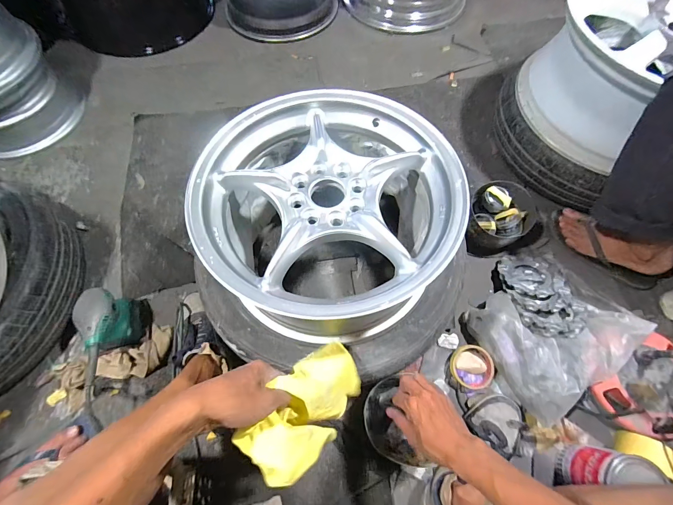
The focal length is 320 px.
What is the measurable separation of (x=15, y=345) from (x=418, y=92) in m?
1.17

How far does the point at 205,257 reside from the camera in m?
0.42

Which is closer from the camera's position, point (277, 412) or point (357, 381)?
point (277, 412)

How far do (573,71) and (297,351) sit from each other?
79.1 cm

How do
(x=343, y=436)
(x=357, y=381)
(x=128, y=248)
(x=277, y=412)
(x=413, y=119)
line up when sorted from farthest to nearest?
(x=128, y=248), (x=343, y=436), (x=413, y=119), (x=357, y=381), (x=277, y=412)

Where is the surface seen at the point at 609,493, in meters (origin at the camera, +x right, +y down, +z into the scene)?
(0.337, 0.298, 0.391)

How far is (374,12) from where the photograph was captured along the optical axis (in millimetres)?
1191

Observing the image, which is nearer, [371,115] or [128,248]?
[371,115]

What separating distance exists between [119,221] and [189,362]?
495mm

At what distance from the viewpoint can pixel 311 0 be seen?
43.42 inches

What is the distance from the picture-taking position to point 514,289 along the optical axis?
0.71 meters

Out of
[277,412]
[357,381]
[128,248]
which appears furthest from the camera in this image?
[128,248]

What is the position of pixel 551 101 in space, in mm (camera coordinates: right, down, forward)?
(490, -344, 724)

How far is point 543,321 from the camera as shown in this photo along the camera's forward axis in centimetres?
65.8

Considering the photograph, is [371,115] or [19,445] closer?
[371,115]

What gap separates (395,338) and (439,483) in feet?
0.86

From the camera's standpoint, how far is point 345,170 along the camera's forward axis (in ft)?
1.70

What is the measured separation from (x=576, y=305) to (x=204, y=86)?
1204 mm

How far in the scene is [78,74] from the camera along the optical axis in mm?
1004

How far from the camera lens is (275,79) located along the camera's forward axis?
3.532ft

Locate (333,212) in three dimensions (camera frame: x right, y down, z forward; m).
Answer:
(-0.005, -0.061, 0.482)

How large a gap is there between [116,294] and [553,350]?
3.166 ft

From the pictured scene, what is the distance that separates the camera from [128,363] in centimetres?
68.6
